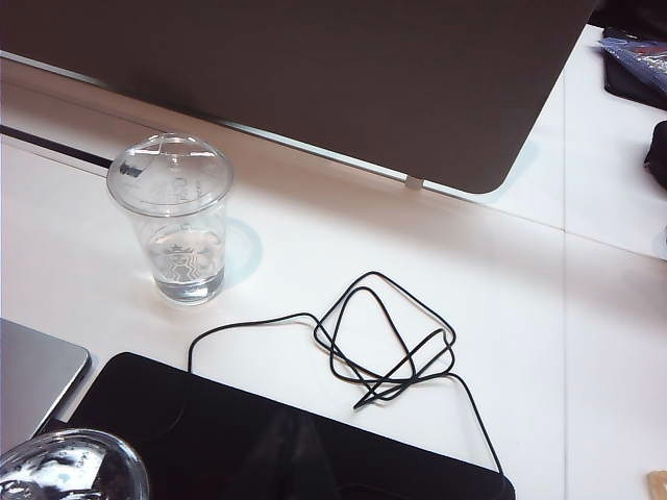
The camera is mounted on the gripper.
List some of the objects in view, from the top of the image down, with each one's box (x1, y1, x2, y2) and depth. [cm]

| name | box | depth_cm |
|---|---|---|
| dark desk divider panel | [0, 0, 596, 193] | 49.9 |
| black object | [603, 28, 667, 110] | 89.2 |
| clear plastic bag | [599, 38, 667, 95] | 90.8 |
| clear plastic cup | [106, 133, 233, 304] | 37.5 |
| black cable | [188, 271, 507, 498] | 44.1 |
| silver laptop | [0, 320, 90, 453] | 39.0 |
| black object | [69, 353, 515, 500] | 38.8 |
| clear plastic cup | [0, 429, 149, 500] | 26.9 |

